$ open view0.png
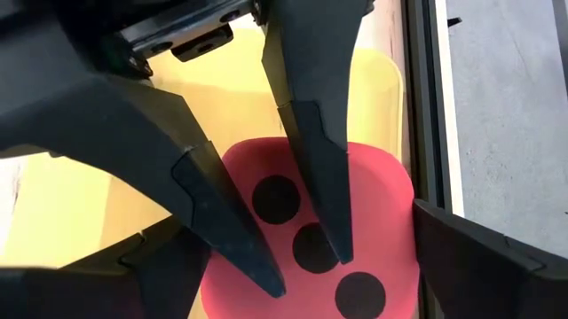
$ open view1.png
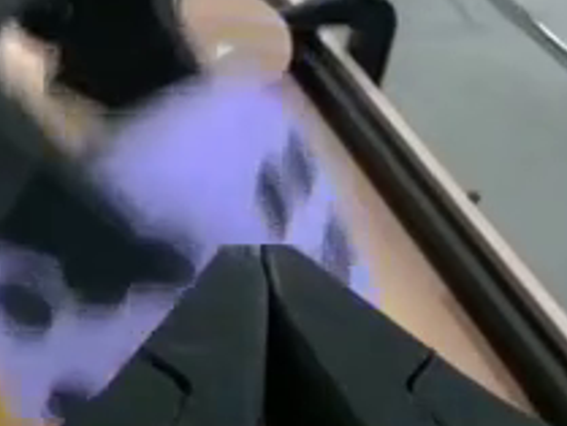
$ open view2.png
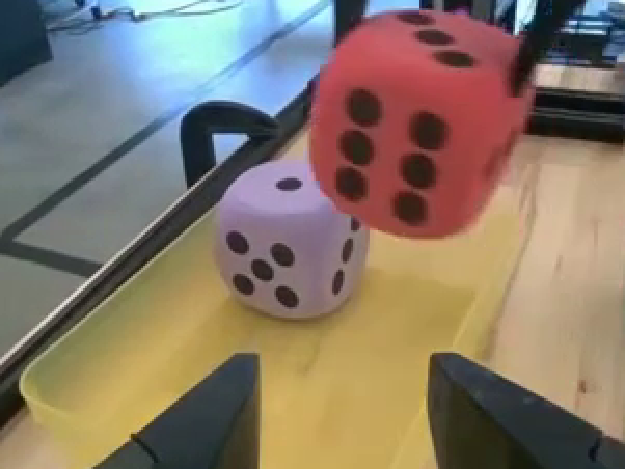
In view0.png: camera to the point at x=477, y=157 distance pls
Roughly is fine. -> 122 cm.
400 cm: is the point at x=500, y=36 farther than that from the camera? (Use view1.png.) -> No.
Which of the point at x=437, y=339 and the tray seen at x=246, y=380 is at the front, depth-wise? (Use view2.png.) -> The tray seen at x=246, y=380.
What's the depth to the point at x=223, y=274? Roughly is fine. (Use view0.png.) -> 10 cm.
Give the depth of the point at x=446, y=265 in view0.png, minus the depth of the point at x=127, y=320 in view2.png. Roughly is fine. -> -32 cm.
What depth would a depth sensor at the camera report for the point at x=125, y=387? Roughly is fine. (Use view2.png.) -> 40 cm.
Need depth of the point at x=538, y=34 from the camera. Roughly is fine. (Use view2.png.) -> 26 cm.
